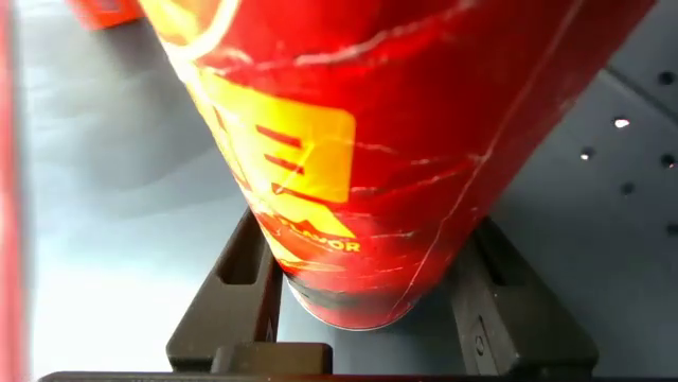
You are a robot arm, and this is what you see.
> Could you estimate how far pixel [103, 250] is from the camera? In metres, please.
0.188 m
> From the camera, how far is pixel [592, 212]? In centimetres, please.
18.6 cm
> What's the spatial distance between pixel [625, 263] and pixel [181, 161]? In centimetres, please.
25.2 cm
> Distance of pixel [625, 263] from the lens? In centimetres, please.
17.6 cm
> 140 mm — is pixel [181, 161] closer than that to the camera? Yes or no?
no
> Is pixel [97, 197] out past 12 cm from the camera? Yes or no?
yes
